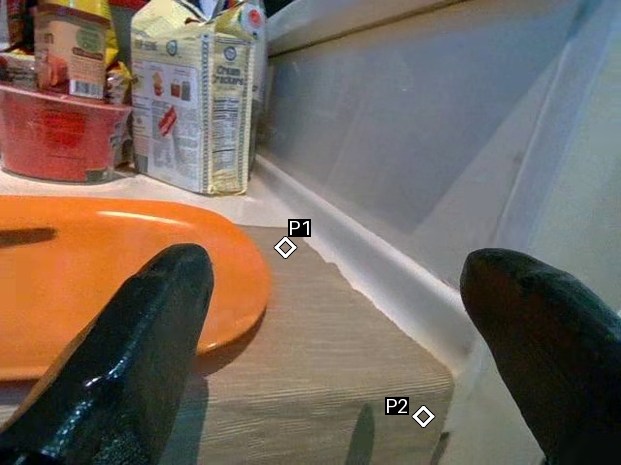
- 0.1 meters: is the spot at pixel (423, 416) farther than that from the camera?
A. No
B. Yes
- B
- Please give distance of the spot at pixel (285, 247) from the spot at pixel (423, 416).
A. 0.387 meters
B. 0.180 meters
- B
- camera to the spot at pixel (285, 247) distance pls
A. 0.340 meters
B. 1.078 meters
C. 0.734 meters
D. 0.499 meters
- A
